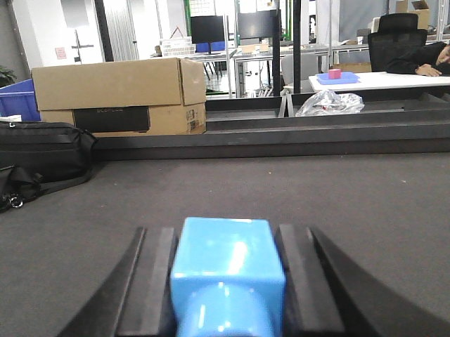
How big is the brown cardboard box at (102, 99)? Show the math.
Actual size ≈ 50.3 cm
Edge pixels: (37, 103), (204, 94)
Size in the image = sqrt((204 - 37)^2 + (103 - 94)^2) = 167 px
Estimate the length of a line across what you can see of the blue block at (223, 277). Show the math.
Actual size ≈ 2.7 cm
Edge pixels: (170, 277), (284, 277)
Size in the image = 284 - 170 = 114 px
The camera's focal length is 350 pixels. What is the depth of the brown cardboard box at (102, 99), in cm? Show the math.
Distance = focal length * actual size / size in the image = 350 * 50.3 / 167 = 105.4 cm
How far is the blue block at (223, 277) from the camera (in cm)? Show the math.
Distance = focal length * actual size / size in the image = 350 * 2.7 / 114 = 8.3 cm
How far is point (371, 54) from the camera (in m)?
2.793
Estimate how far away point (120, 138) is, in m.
1.018
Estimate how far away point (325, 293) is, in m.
0.081
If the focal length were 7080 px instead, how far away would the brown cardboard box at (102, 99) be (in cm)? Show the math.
Distance = focal length * actual size / size in the image = 7080 * 50.3 / 167 = 2132.5 cm
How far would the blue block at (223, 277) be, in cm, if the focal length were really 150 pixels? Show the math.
Distance = focal length * actual size / size in the image = 150 * 2.7 / 114 = 3.6 cm
